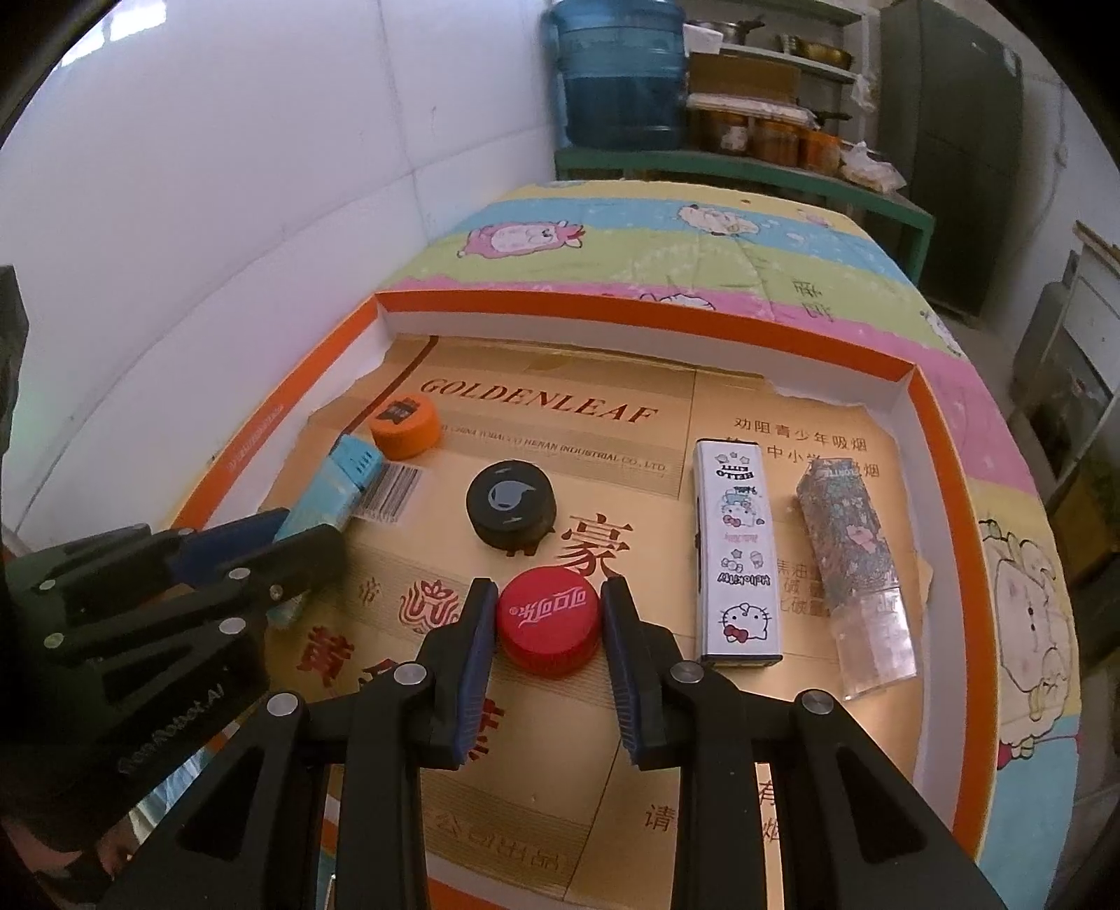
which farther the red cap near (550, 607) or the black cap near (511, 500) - The black cap
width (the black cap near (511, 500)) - 2.9cm
